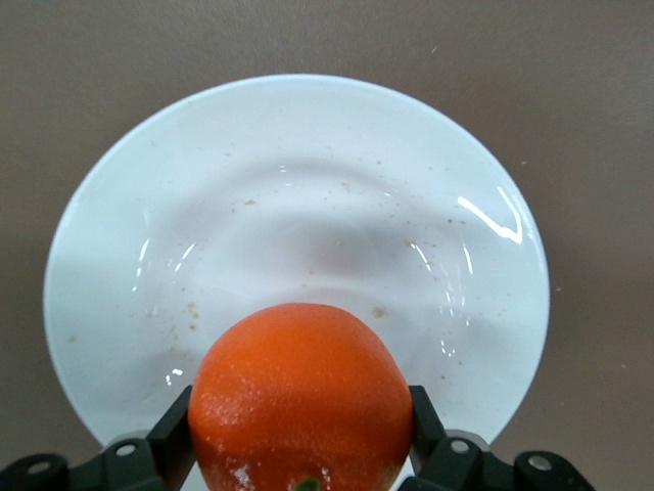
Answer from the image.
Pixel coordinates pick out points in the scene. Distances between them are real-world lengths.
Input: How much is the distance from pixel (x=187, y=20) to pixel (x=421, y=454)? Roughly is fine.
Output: 19 centimetres
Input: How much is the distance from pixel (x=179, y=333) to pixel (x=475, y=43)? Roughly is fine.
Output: 20 centimetres
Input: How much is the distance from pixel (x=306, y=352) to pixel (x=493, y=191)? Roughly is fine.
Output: 11 centimetres
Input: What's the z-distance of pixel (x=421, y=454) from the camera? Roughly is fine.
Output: 12 centimetres
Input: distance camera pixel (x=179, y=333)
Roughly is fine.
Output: 21 centimetres
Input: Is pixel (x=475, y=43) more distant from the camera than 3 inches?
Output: yes
